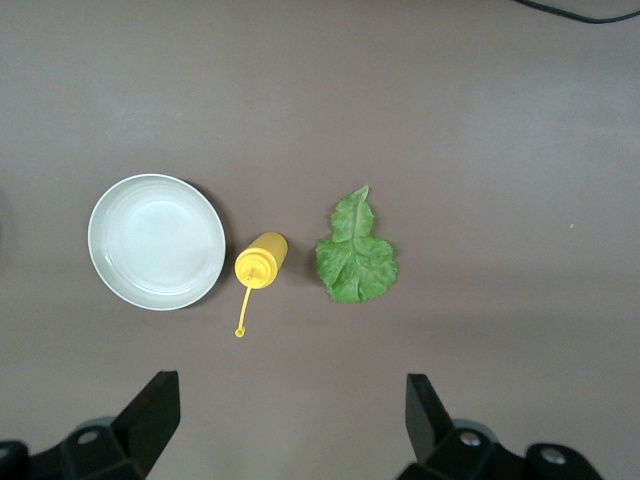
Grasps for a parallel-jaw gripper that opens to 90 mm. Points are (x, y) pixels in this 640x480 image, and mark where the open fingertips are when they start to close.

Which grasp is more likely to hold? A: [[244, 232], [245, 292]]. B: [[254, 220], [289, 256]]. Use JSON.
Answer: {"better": "A", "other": "slips"}

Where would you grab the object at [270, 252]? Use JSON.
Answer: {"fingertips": [[236, 245], [283, 281]]}

